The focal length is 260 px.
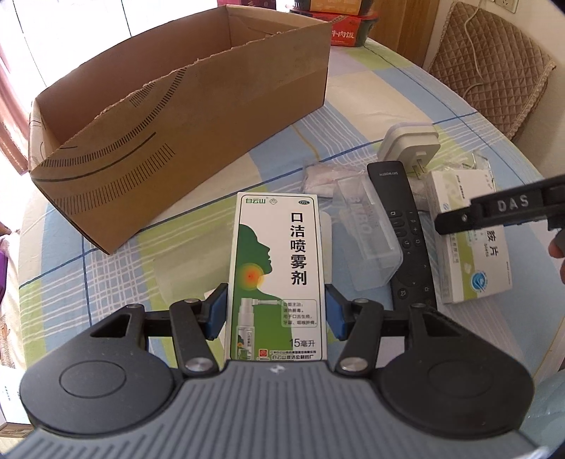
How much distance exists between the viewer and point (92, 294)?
8.21 inches

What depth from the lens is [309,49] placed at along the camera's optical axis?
247 mm

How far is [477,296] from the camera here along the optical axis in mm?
172

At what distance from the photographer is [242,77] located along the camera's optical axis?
8.46 inches

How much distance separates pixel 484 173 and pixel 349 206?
0.154m

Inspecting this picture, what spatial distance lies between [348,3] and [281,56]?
33.1cm

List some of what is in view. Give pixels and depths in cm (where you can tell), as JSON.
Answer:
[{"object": "medicine box", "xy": [473, 269], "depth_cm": 18.0}, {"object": "small white packet", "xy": [324, 174], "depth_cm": 26.8}, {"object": "padded chair", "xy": [491, 63]}, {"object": "open cardboard box", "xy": [176, 141], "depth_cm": 21.1}]

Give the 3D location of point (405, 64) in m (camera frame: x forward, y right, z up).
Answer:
(0.447, 0.280, 0.350)

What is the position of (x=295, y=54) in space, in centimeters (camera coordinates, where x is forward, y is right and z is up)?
(24.0, 2.0, 18.2)

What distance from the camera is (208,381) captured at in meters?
0.053

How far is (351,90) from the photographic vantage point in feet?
1.228

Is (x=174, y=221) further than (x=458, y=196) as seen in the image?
Yes

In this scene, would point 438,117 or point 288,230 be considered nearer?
point 288,230

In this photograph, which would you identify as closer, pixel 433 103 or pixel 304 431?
pixel 304 431

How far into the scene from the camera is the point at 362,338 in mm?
73

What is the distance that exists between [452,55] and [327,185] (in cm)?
88.5

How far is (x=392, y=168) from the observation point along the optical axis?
24.3 centimetres

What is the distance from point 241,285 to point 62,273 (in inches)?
9.23
